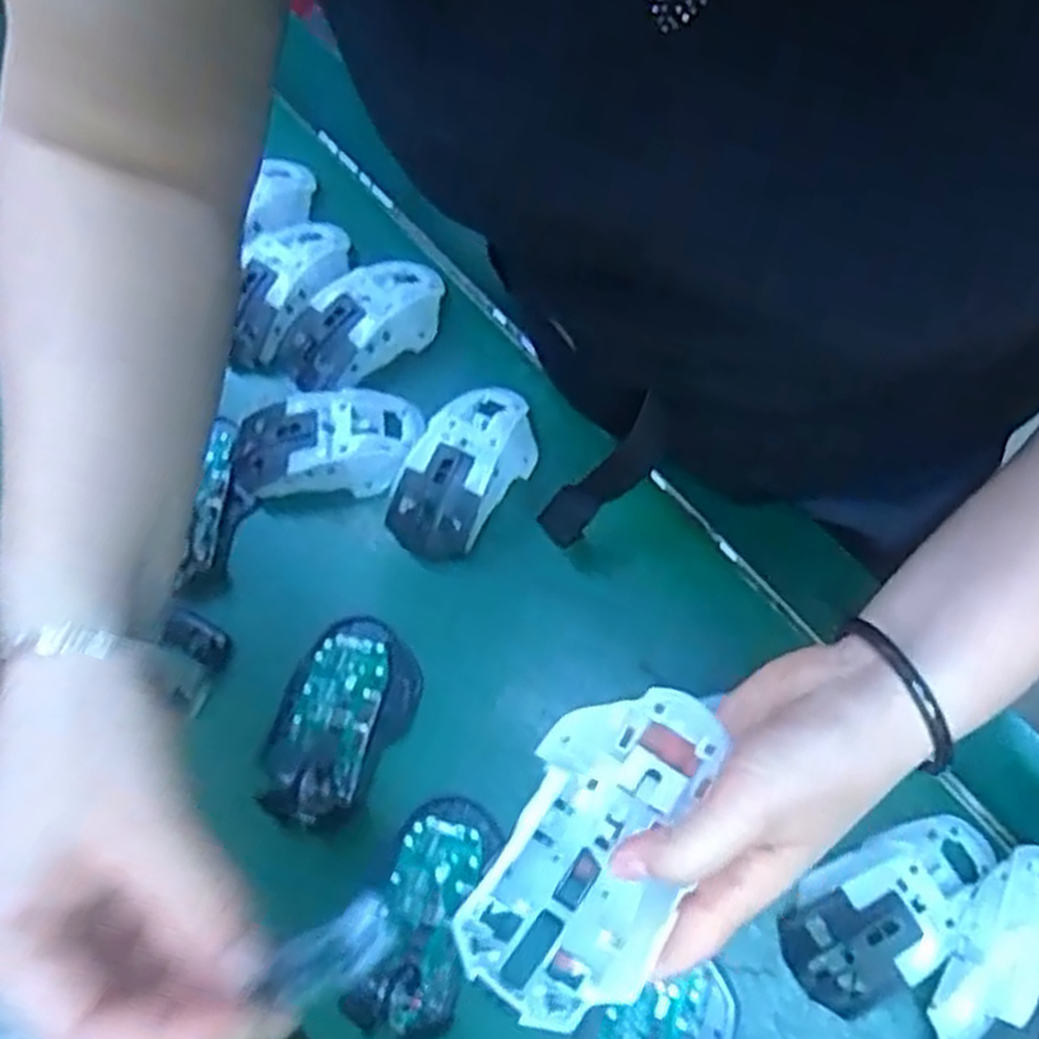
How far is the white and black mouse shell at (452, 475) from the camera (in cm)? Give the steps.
Opposite edges: (520, 395), (401, 547)
Actual size ~ 11.7 cm
Size in the image = sqrt((520 - 401)**2 + (547 - 395)**2) = 193 px
Focal length ~ 920 px
Distance from the camera = focal length * actual size / size in the image = 920 * 11.7 / 193 = 55.8 cm
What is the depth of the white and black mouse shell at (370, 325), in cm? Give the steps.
Opposite edges: (276, 369), (443, 282)
Actual size ~ 12.2 cm
Size in the image = sqrt((443 - 276)**2 + (369 - 282)**2) = 188 px
Distance from the camera = focal length * actual size / size in the image = 920 * 12.2 / 188 = 59.7 cm
